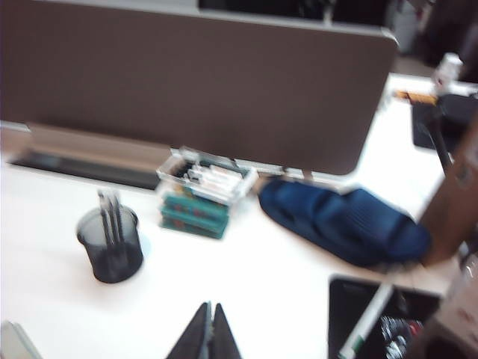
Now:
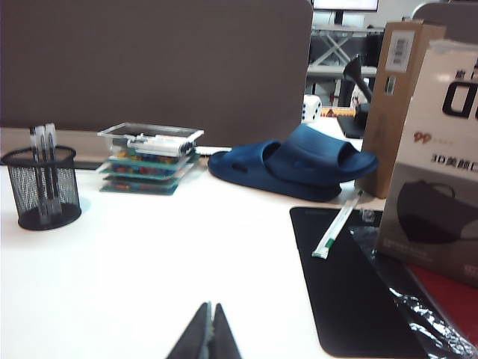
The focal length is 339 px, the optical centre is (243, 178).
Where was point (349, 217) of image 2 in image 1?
[384, 302]
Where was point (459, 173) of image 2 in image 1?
out of view
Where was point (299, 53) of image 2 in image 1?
[372, 91]
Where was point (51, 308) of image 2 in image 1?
out of view
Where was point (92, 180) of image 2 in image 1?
[152, 208]
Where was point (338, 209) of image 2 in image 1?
[376, 286]
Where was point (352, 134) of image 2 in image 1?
[422, 141]
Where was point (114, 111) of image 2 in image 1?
[174, 123]
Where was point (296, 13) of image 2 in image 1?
[376, 50]
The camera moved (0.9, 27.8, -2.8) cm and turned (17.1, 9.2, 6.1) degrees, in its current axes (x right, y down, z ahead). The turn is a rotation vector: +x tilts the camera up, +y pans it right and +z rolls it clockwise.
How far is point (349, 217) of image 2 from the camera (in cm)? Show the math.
Match in image 1: (384, 302)
Lens distortion: small
Corrected for the turn = (384, 302) rotated by (-17.1, -9.2, -6.1) degrees = (360, 407)
Disparity in y = 407 − 217 = 190 px
Pixels from centre = 407 − 178 = 229 px
Depth = (focal length × move down − pixels from centre × move ahead) / disparity = (339 × 27.8 − 229 × (-2.8)) / 190 = (9424.2 − (-641.2)) / 190 = 10065.4 / 190 = 53.0 cm
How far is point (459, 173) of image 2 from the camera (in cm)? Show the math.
Match in image 1: out of view, so can't triangulate
Estimated depth ≈ 35.8 cm
